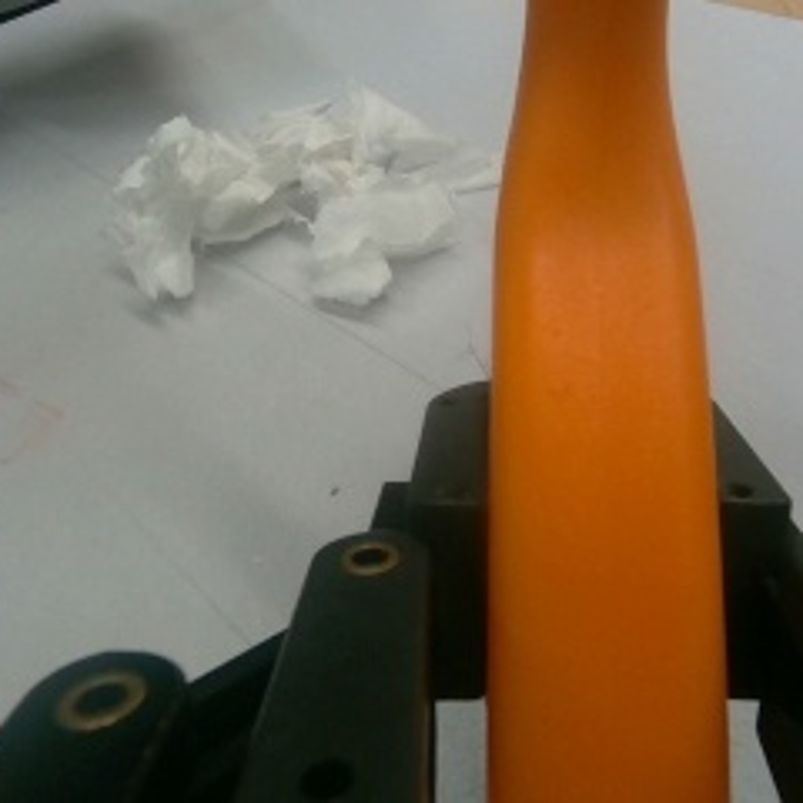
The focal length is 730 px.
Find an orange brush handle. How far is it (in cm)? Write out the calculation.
Position in the image: (603, 573)
Endpoints: (493, 401), (707, 401)
Apparent size = 707 - 493 = 214 px
True size ≈ 2.2 cm
Depth = focal length × true size / apparent size = 730 × 2.2 / 214 = 7.5 cm
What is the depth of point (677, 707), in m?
0.065
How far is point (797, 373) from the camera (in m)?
0.224
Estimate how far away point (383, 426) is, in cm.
22.8
